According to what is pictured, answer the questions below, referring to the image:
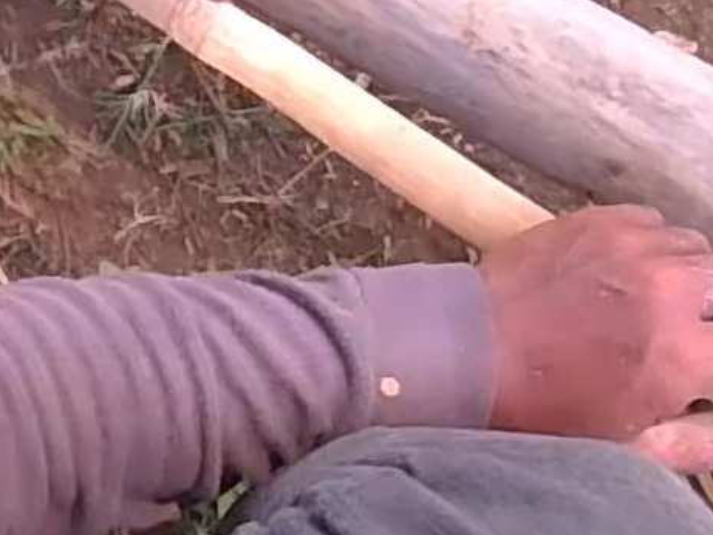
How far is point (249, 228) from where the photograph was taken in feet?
2.136

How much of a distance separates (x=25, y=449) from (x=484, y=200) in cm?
20.6

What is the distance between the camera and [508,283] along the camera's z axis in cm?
36.0

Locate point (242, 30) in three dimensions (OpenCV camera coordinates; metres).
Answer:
(-0.050, -0.106, 0.418)

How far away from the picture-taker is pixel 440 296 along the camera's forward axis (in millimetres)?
351

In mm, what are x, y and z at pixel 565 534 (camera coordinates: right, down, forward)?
(50, 62, 236)

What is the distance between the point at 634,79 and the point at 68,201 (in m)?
0.385

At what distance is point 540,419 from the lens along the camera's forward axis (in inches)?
13.65

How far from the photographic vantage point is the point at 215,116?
659 millimetres

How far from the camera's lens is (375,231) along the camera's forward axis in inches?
25.71

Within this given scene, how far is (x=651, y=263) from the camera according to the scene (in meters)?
0.342

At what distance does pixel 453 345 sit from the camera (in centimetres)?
34.8

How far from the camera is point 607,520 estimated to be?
9.44 inches

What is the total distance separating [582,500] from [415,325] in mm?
109

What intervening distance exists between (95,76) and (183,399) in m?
0.413

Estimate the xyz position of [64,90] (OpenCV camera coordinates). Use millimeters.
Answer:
(-203, -125, 664)

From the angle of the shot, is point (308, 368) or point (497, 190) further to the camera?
point (497, 190)

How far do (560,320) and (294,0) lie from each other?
9.49 inches

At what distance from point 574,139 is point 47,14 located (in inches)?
15.86
